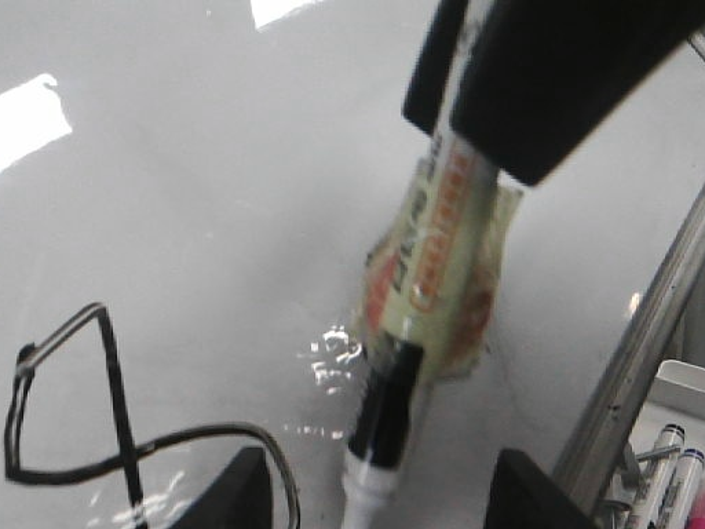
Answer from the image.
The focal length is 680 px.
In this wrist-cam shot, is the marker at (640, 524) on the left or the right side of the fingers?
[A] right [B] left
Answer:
[A] right
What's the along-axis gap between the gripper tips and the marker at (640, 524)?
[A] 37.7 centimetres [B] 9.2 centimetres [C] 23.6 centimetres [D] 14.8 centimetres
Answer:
[C] 23.6 centimetres
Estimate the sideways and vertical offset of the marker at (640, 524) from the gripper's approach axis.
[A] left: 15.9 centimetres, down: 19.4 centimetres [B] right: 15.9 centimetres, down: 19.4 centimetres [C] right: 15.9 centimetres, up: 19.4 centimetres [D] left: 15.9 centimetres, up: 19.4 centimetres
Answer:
[B] right: 15.9 centimetres, down: 19.4 centimetres
